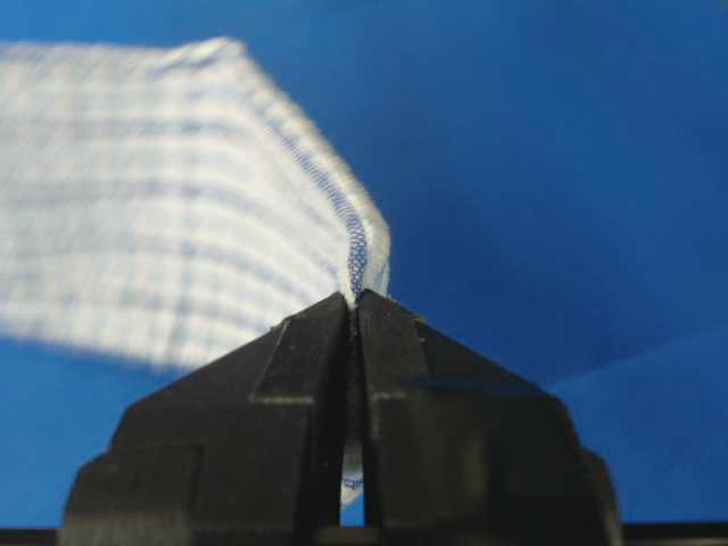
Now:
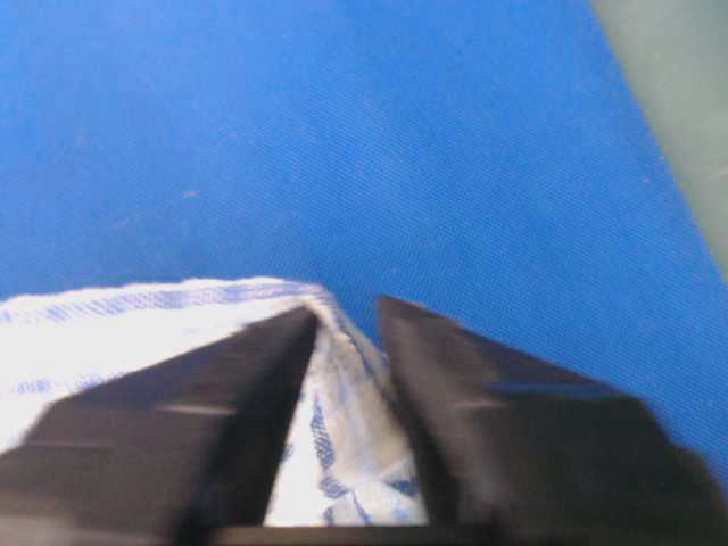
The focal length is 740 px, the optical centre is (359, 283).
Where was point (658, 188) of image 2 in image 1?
out of view
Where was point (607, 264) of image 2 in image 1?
out of view
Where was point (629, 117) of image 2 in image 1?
out of view
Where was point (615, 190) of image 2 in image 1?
out of view
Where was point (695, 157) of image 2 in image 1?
out of view
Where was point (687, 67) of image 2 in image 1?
out of view
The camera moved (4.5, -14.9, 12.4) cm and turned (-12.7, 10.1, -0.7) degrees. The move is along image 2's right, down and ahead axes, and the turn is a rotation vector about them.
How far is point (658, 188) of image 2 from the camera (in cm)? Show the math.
Same point in image 1: out of view, so can't triangulate
Depth: about 26.7 cm
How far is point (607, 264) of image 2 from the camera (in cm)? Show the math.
Same point in image 1: out of view, so can't triangulate
Depth: about 25.5 cm
